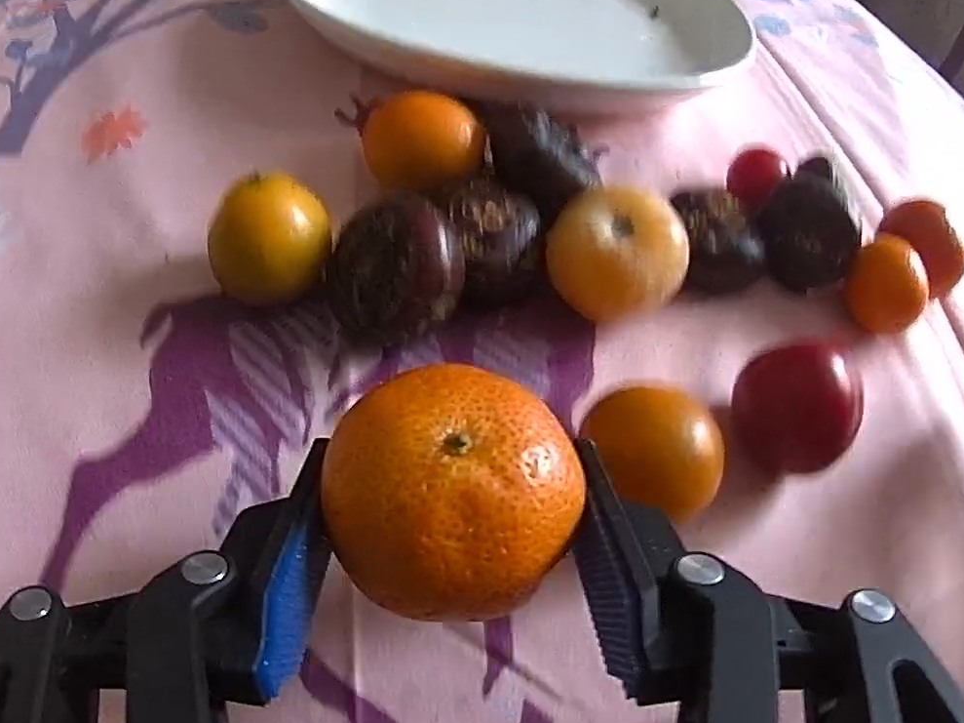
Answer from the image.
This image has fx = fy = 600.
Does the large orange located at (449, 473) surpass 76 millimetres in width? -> No.
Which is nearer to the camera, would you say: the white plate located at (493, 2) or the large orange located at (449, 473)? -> The large orange.
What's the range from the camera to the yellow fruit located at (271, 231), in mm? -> 156 millimetres.
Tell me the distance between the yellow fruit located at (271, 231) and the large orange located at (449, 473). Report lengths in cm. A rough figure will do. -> 9 centimetres.
